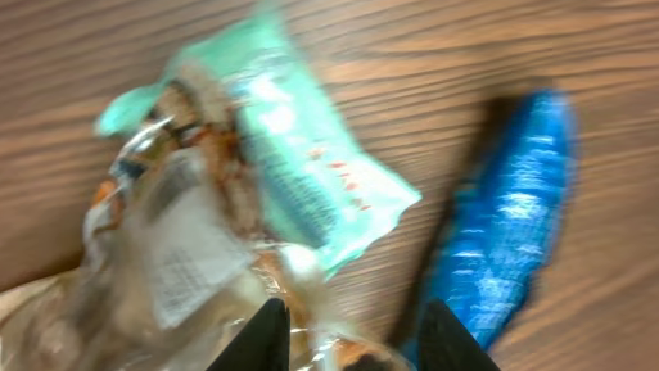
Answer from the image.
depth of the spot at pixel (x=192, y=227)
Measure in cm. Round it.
Approx. 13 cm.
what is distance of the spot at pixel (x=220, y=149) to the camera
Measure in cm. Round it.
Approx. 15 cm.
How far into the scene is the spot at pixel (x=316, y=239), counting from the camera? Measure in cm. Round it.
Approx. 19 cm.
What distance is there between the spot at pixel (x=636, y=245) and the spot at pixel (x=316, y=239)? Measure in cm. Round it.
Approx. 21 cm.
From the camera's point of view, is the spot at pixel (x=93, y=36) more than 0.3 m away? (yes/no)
No.
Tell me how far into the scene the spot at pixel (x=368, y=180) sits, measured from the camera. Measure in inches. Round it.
Approx. 8 in.
